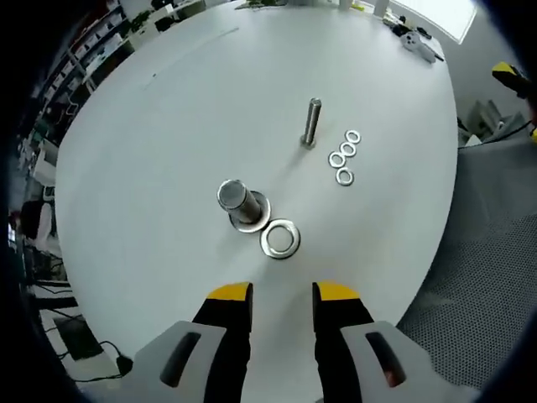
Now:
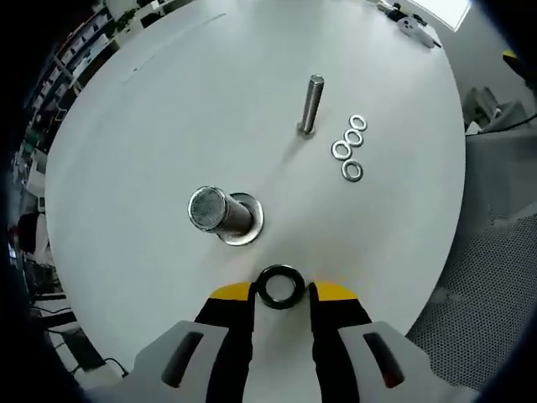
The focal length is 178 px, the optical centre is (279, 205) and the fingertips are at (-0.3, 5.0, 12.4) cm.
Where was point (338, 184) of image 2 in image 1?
[333, 188]
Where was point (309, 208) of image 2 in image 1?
[308, 207]
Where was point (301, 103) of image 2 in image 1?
[304, 119]
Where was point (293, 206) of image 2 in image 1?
[294, 204]
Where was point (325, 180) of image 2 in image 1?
[322, 185]
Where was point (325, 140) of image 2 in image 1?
[323, 151]
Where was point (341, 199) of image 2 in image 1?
[336, 202]
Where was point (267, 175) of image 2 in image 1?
[274, 178]
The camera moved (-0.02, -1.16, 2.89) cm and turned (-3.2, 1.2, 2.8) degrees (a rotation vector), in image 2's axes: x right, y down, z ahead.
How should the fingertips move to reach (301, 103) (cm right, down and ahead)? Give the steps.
Match in image 1: (304, 119)
Lens distortion: too large to triangulate
Depth ≈ 15.0 cm
Right of the camera ≈ 2.1 cm
Down from the camera ≈ -9.7 cm
From the fingertips = (right, down, depth) − fingertips = (2.1, -9.7, 15.0) − (-0.3, 5.0, 12.4) = (2.4, -14.7, 2.6) cm
Would the fingertips close on that exact spot? no
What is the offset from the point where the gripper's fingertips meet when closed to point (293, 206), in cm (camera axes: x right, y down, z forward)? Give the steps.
Match in image 1: (294, 204)
Lens distortion: small
With the camera's turn undone = (294, 204) rotated by (3.2, -1.2, -2.8) degrees = (290, 193)
Shift in y = 193 − 206 = -13 px
Pixels from centre = 193 − 205 = -12 px
Depth = (focal length × move down − pixels from centre × move ahead) / shift = (178 × (-1.16) − (-12) × 2.89) / (-13) = (-206.48 − (-34.68)) / (-13) = -171.8 / (-13) = 13.2 cm
Right of the camera = (x − centre x) × depth / focal length = (293 − 279) × 13.2 / 178 = 1.0 cm
Down from the camera = (y − centre y) × depth / focal length = (206 − 205) × 13.2 / 178 = 0.1 cm
From the fingertips = (right, down, depth) − fingertips = (1.0, 0.1, 13.2) − (-0.3, 5.0, 12.4) = (1.3, -4.9, 0.8) cm
Would the fingertips close on that exact spot? no
